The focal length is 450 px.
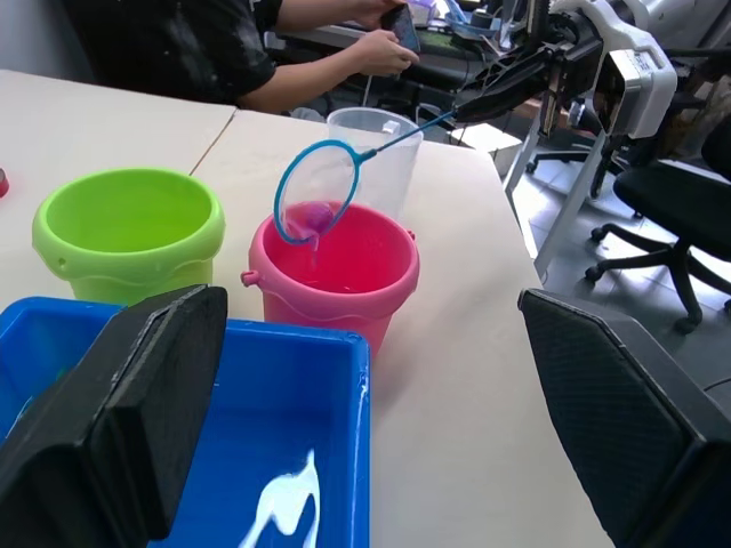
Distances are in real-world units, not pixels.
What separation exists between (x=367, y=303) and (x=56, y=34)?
3.070ft

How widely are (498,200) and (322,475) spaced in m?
0.46

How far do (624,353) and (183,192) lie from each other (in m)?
0.34

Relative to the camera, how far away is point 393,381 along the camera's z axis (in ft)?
1.10

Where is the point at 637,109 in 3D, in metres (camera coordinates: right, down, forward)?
(0.169, -0.098, 0.268)

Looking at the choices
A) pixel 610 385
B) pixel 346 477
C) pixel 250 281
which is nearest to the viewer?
pixel 610 385

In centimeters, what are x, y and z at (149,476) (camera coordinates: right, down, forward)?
(-2.9, 2.8, 6.1)

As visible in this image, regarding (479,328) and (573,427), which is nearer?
(573,427)

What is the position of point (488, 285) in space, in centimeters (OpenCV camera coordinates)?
(13.0, 1.5, 45.1)

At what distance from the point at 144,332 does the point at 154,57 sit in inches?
36.55

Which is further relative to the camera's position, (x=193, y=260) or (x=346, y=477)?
(x=193, y=260)

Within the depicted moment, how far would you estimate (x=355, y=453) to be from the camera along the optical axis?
20.0 cm

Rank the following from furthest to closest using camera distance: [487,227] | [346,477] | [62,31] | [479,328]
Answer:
[62,31], [487,227], [479,328], [346,477]

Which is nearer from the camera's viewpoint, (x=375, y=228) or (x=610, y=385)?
(x=610, y=385)

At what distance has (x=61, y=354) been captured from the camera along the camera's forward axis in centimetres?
26.1

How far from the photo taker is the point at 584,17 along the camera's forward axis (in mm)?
298

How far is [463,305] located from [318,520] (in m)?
0.24

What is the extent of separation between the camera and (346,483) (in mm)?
191

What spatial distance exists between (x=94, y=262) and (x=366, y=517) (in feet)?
0.69

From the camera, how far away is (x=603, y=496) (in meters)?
0.07

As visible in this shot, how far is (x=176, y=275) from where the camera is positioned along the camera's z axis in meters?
0.30

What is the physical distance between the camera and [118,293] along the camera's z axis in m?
0.29

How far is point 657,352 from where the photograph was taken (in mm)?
66
